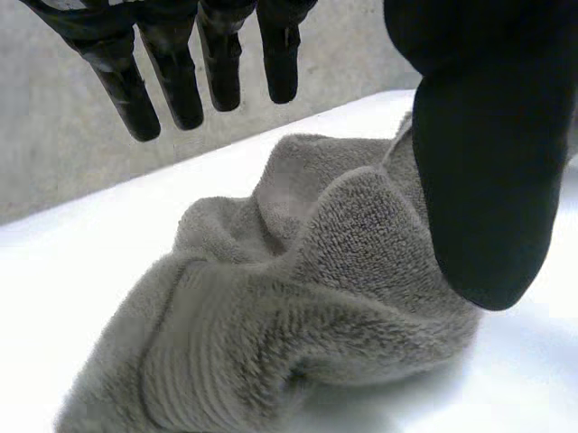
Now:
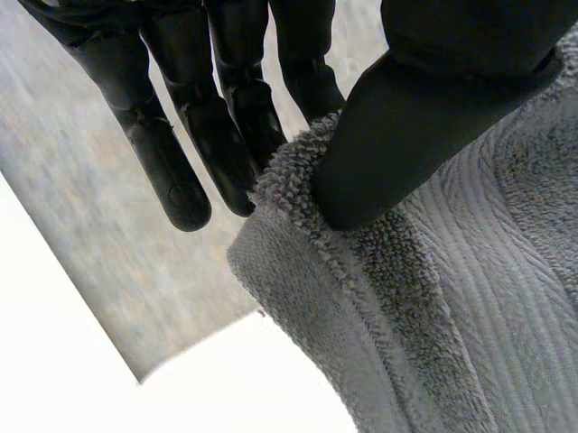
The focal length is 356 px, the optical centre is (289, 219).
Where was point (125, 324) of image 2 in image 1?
out of view
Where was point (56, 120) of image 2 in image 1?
out of view
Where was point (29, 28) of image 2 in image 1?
out of view
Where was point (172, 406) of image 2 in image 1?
out of view
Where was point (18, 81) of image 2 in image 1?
out of view
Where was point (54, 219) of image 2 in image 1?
out of view
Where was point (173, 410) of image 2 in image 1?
out of view
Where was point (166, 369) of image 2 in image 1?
out of view
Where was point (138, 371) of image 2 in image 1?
out of view
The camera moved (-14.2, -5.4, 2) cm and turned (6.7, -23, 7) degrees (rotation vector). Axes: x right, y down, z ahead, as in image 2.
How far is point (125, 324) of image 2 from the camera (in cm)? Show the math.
Same point in image 1: out of view, so can't triangulate
Depth by eye ≈ 68.3 cm
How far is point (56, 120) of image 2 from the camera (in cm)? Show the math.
Same point in image 1: out of view, so can't triangulate
Depth by eye ≈ 62.2 cm
